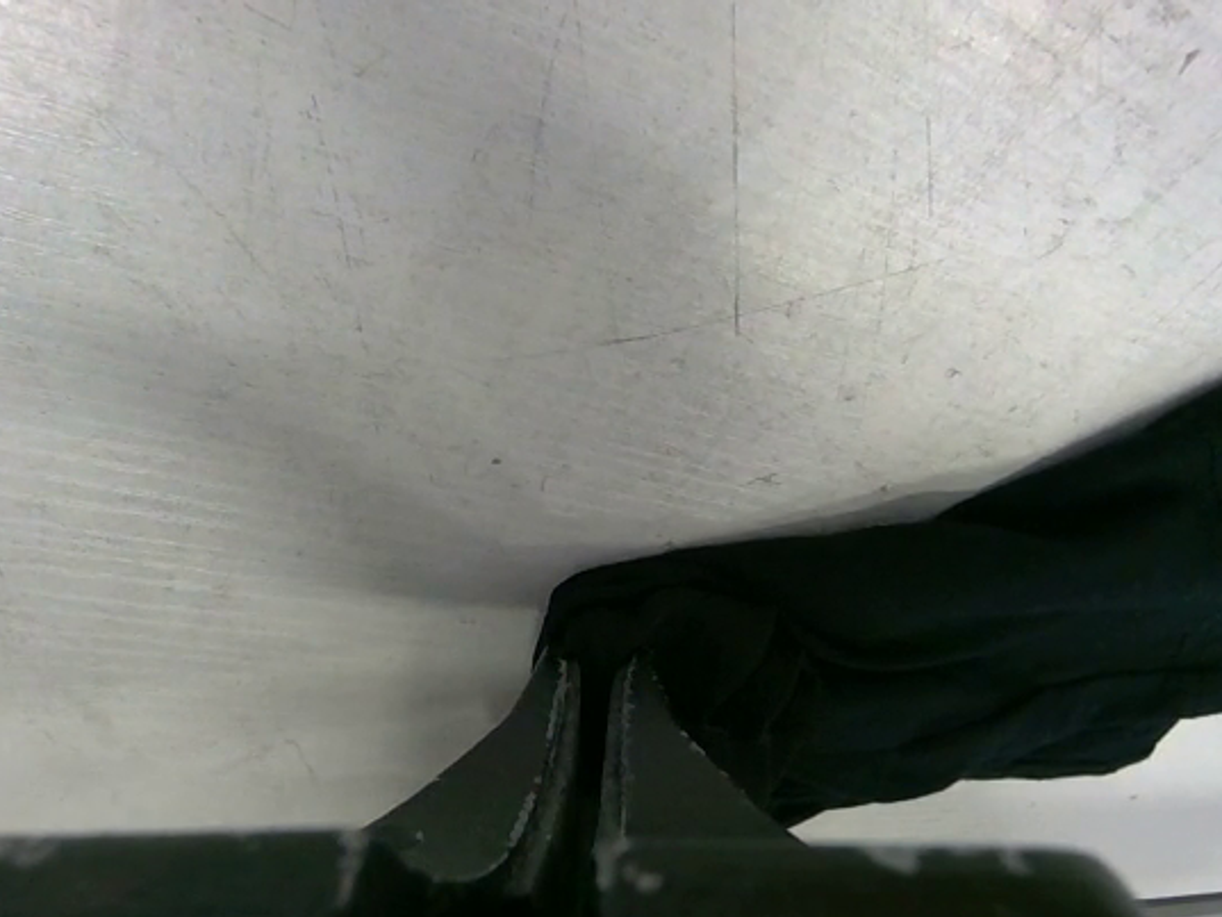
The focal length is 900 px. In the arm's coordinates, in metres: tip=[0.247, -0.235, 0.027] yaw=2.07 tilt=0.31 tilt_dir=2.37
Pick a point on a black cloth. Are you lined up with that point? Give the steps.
Black cloth: at (1031, 631)
Spot straight below the gripper: (595, 617)
Gap right in the image ~ 0.094 m
Gap up in the image ~ -0.028 m
Image right, in the arm's axes = (cos(yaw), sin(yaw)) = (cos(2.07), sin(2.07)) = (-0.479, 0.878)
Image up, in the arm's axes = (-sin(yaw), cos(yaw)) = (-0.878, -0.479)
Move = gap right * image right + gap up * image up = 0.094 * (-0.479, 0.878) + (-0.028) * (-0.878, -0.479) = (-0.020, 0.096) m
Target = tip + move = (0.247, -0.235) + (-0.020, 0.096) = (0.227, -0.139) m
Length of the move = sqrt((-0.020)**2 + 0.096**2) = 0.098 m
Lined up (within 0.02 m)? 0.098 >= 0.02, so no
